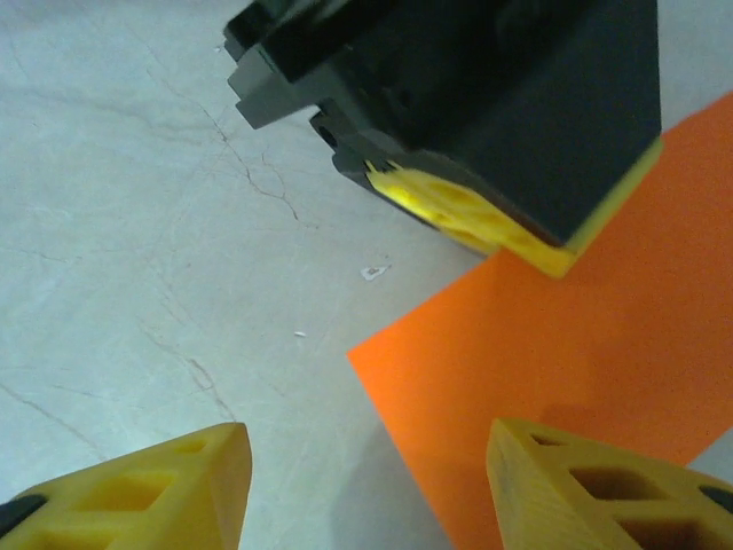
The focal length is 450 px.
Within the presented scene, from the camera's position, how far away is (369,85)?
2.86 inches

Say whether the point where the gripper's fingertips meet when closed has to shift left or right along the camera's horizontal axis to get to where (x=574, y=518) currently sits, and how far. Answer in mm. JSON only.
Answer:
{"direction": "right", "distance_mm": 26}

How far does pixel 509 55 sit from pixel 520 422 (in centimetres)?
6.9

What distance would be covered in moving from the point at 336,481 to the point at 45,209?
15.7 centimetres

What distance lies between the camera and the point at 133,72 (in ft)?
0.683

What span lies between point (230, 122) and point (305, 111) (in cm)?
3.3

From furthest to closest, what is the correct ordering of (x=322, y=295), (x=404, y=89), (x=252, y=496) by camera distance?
(x=322, y=295), (x=252, y=496), (x=404, y=89)

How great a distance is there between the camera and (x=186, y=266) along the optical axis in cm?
17.2

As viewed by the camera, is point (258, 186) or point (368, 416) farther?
point (258, 186)

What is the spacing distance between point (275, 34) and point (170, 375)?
0.120 meters

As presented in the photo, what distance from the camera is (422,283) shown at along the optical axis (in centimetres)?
16.8

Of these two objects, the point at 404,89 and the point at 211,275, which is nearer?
the point at 404,89

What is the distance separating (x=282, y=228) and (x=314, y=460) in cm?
8.6

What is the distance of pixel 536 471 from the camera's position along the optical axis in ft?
0.226

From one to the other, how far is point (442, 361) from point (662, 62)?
0.626 ft

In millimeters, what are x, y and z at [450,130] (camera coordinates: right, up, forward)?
(15, 25, 78)

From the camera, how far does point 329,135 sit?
0.112 metres

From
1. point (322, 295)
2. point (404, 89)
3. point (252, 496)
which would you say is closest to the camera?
point (404, 89)

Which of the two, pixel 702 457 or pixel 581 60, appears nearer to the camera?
pixel 581 60

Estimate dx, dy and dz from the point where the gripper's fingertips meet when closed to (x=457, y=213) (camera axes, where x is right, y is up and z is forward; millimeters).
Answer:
(22, 50, 16)

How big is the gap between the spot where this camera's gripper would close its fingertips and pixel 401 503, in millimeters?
61

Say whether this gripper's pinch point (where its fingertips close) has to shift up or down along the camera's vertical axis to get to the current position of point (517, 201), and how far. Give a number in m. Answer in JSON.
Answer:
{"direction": "up", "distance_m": 0.049}

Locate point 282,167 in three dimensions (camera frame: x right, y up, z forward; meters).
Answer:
(-0.033, 0.045, 0.188)

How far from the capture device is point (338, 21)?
0.075 m

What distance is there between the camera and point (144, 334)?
162mm

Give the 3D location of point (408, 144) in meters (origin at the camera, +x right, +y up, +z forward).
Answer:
(0.008, 0.023, 0.079)

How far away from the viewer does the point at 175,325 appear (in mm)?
163
